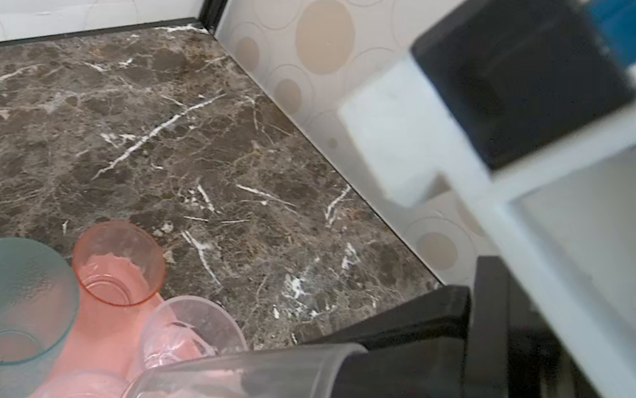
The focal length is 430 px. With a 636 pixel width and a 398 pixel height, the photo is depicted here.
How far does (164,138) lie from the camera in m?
0.530

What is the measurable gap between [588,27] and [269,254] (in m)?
0.444

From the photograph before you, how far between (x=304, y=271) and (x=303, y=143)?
0.221 meters

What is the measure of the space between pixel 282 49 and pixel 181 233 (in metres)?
0.417

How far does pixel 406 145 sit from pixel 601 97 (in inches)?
1.26

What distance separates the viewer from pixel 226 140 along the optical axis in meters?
0.592

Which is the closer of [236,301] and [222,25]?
[236,301]

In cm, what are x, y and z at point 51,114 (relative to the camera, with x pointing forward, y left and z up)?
(45.3, 31.2, 9.4)

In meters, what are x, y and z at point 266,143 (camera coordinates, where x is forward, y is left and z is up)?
(0.633, 0.078, 0.074)

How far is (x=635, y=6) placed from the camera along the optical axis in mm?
97

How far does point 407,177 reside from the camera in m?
0.108

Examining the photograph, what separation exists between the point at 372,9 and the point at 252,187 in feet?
0.996

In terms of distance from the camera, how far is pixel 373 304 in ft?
1.826

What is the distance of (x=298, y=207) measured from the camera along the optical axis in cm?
59.1

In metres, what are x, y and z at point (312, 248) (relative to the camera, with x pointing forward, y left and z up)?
(0.556, 0.012, -0.059)

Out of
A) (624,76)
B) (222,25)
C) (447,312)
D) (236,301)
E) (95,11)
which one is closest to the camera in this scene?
(624,76)

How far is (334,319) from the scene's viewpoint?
1.671 feet

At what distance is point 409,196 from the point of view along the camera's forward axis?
0.357 feet

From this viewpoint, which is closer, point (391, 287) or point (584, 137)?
point (584, 137)

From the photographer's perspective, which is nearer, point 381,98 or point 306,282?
point 381,98

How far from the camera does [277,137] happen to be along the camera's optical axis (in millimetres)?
658

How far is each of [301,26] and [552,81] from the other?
68.4 cm

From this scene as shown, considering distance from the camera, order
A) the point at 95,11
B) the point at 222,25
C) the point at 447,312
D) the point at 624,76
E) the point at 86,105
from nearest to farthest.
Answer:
the point at 624,76, the point at 447,312, the point at 86,105, the point at 95,11, the point at 222,25
